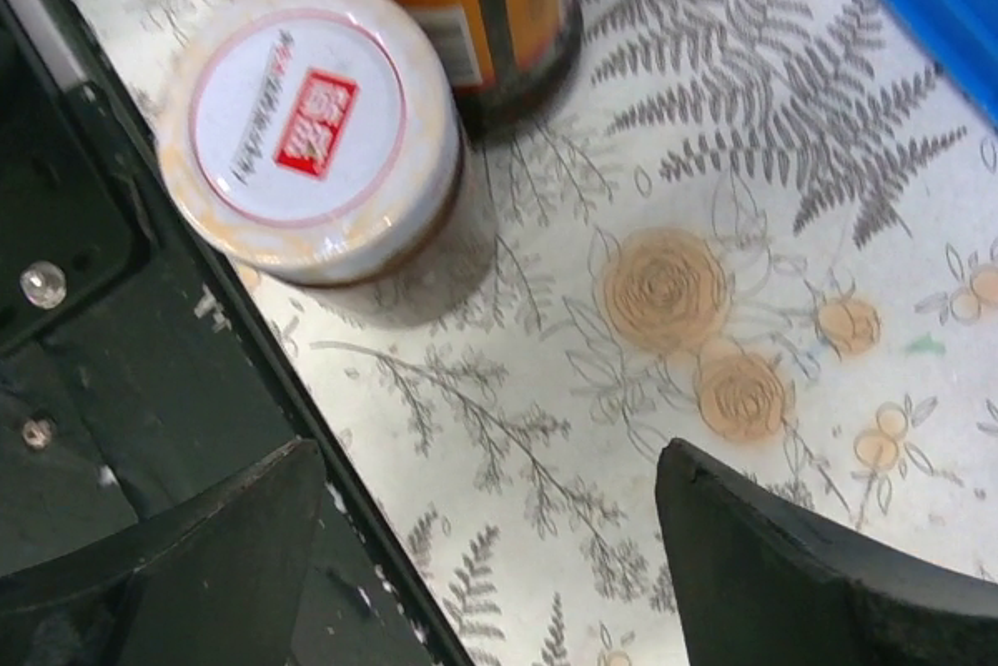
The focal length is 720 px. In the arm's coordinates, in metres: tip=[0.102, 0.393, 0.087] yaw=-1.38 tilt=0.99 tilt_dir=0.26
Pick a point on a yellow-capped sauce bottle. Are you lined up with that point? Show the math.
Yellow-capped sauce bottle: at (494, 9)
Spot straight below the gripper: (517, 453)
Error right in the image ≈ 0.003 m
Error up in the image ≈ 0.100 m
Image right, in the arm's axes = (cos(yaw), sin(yaw)) = (cos(-1.38), sin(-1.38)) = (0.190, -0.982)
Image up, in the arm's axes = (-sin(yaw), cos(yaw)) = (0.982, 0.190)
Move = error right · image right + error up · image up = 0.003 · (0.190, -0.982) + 0.100 · (0.982, 0.190) = (0.099, 0.016) m
Goal = tip + move = (0.102, 0.393) + (0.099, 0.016) = (0.201, 0.409) m
Length of the move = √(0.099² + 0.016²) = 0.100 m
Lined up (within 0.02 m)? 0.100 ≥ 0.02, so no
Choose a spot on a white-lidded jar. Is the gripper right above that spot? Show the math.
White-lidded jar: at (313, 147)
Spot straight below the gripper: (517, 453)
Error right in the image ≈ -0.031 m
Error up in the image ≈ 0.061 m
Image right, in the arm's axes = (cos(yaw), sin(yaw)) = (cos(-1.38), sin(-1.38)) = (0.190, -0.982)
Image up, in the arm's axes = (-sin(yaw), cos(yaw)) = (0.982, 0.190)
Move = error right · image right + error up · image up = -0.031 · (0.190, -0.982) + 0.061 · (0.982, 0.190) = (0.054, 0.042) m
Goal = tip + move = (0.102, 0.393) + (0.054, 0.042) = (0.156, 0.435) m
Length of the move = √(0.054² + 0.042²) = 0.068 m
Lined up (within 0.02 m)? 0.068 ≥ 0.02, so no
